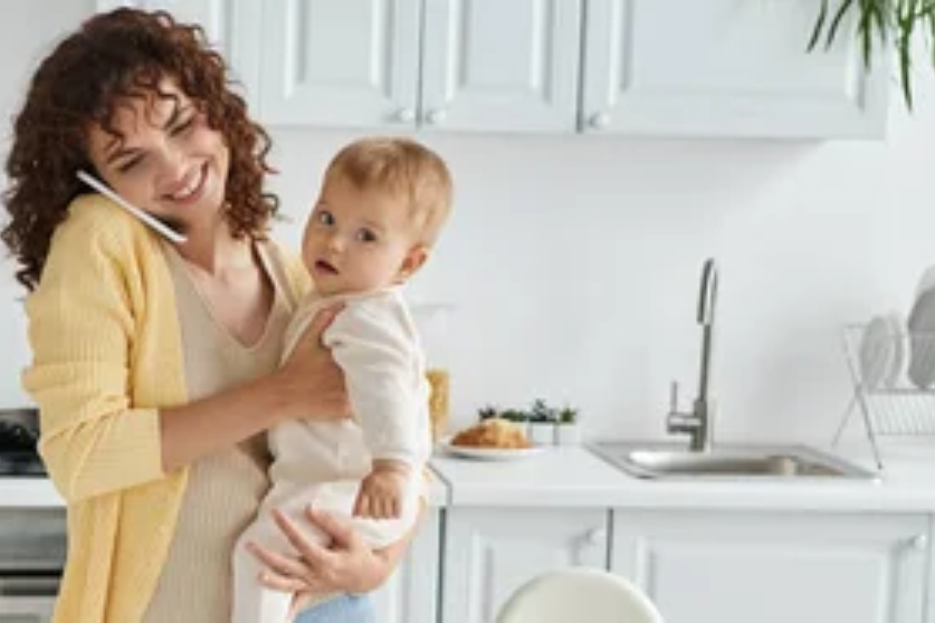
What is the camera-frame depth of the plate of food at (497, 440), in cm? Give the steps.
Opposite edges: (444, 448), (539, 448)
True size across the line of sight ≈ 16.5 cm
Size in pixels = 539 - 444 = 95 px
Focal length ≈ 1920 px
Depth = focal length × true size / size in pixels = 1920 × 16.5 / 95 = 333.5 cm
